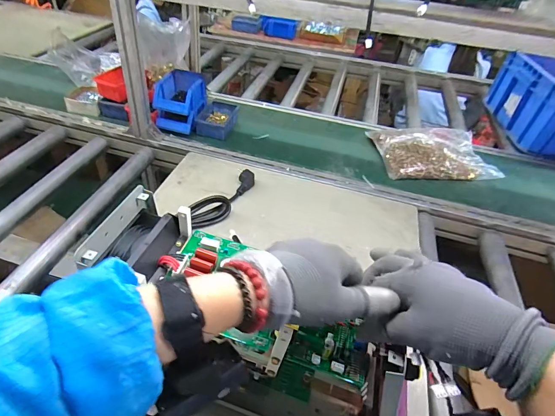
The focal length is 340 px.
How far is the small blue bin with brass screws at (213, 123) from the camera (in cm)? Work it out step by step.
Endpoints: (196, 117), (234, 125)
Physical span ≈ 11.7 cm
Apparent span = √((234 - 196)² + (125 - 117)²) = 39 px
Depth = focal length × physical span / apparent span = 340 × 11.7 / 39 = 102.0 cm
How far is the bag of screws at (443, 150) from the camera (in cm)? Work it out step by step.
Endpoints: (365, 133), (504, 176)
Physical span ≈ 40.6 cm
Apparent span = √((504 - 365)² + (176 - 133)²) = 145 px
Depth = focal length × physical span / apparent span = 340 × 40.6 / 145 = 95.2 cm
